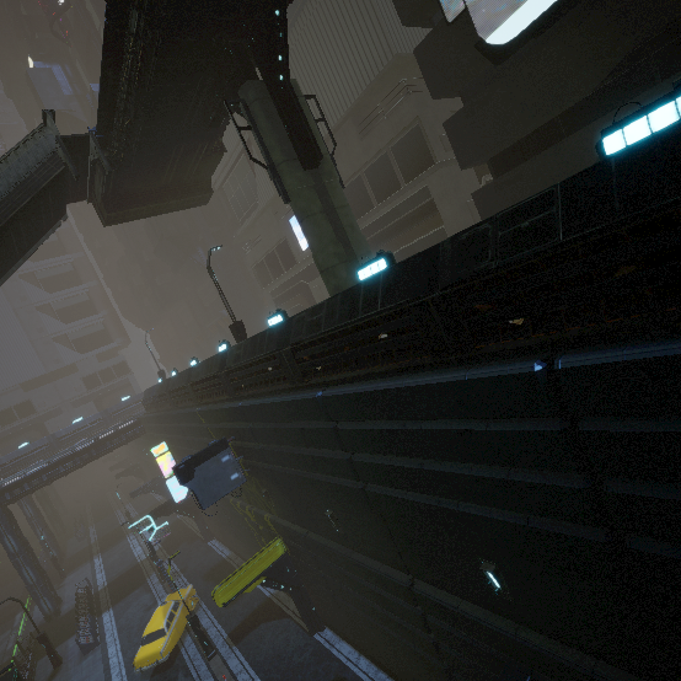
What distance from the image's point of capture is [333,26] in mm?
23323

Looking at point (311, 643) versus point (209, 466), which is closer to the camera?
point (209, 466)

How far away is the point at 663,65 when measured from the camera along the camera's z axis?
12.4 metres

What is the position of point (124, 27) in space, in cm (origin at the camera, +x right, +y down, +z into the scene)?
(-644, -929, 1173)

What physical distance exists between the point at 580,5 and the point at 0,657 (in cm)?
5489

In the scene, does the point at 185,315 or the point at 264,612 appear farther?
the point at 185,315

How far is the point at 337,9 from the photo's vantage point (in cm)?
2275

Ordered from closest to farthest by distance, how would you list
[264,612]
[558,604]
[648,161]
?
[648,161], [558,604], [264,612]

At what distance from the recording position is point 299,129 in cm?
1253

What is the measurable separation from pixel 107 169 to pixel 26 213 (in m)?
3.60

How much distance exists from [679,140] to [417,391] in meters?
4.92

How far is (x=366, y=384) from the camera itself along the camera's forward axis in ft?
29.4

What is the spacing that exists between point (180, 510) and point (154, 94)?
30.1 m

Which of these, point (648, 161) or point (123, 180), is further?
point (123, 180)

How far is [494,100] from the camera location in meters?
14.7

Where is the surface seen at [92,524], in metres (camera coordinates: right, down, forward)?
(-35.54, 26.40, 54.12)

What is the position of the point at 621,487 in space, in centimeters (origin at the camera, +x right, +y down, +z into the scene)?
(380, 201, 545)

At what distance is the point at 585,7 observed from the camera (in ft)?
39.5

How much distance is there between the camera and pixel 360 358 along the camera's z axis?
9684 mm

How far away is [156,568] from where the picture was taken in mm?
29341

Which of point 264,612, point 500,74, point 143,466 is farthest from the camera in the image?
point 143,466

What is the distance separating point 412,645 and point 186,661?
15070 millimetres

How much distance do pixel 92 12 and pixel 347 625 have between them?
63.7 metres
